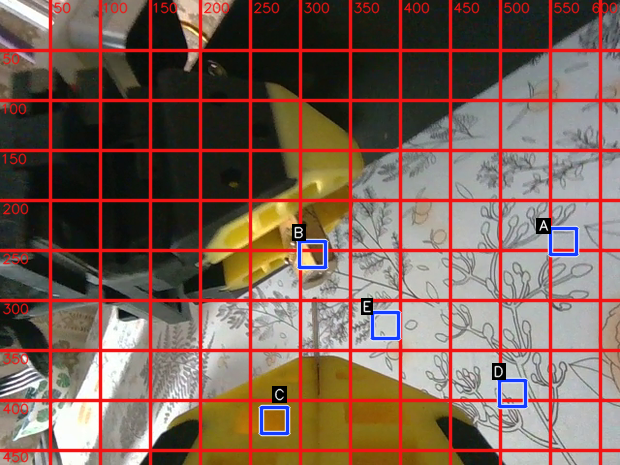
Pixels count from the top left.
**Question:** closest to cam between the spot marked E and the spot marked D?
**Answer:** spot marked D

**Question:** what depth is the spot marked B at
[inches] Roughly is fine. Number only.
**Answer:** 5

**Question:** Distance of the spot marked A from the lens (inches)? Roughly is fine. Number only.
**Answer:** 5

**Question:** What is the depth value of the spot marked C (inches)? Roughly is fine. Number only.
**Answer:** 3

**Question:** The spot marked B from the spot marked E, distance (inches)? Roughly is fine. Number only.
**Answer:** 3

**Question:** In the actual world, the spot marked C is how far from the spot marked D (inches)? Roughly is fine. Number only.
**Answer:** 4

